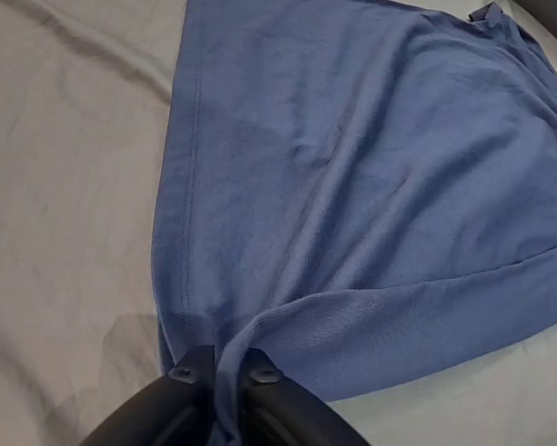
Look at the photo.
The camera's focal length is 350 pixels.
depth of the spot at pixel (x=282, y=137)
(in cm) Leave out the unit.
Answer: 22.8
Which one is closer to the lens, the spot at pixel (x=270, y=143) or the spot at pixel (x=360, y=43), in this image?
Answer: spot at pixel (x=270, y=143)
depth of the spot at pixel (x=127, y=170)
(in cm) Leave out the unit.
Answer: 19.3
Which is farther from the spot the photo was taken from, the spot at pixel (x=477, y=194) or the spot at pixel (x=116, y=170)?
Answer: spot at pixel (x=477, y=194)
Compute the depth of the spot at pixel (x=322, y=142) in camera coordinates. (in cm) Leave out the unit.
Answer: 23.4
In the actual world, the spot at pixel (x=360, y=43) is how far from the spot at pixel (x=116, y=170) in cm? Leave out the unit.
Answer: 27.5
